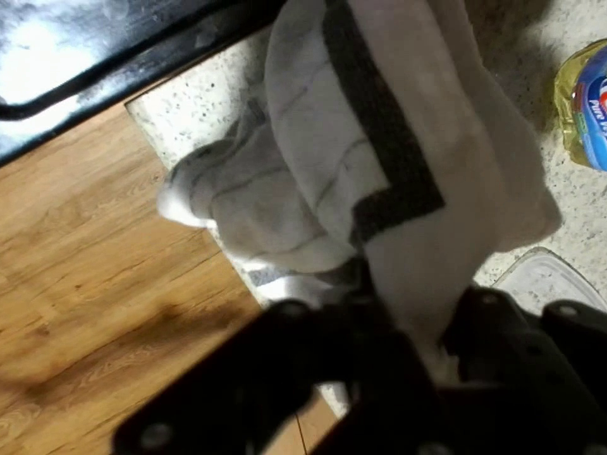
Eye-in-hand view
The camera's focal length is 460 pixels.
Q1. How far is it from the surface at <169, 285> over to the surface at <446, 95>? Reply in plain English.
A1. They're about 1348 mm apart.

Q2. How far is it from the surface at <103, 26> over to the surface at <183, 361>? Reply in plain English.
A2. They're about 1352 mm apart.

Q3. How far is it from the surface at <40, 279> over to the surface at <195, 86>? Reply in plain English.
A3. They're about 1181 mm apart.

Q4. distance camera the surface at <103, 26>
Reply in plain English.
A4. That's 270 mm.

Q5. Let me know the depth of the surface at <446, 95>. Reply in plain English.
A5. Approximately 131 mm.

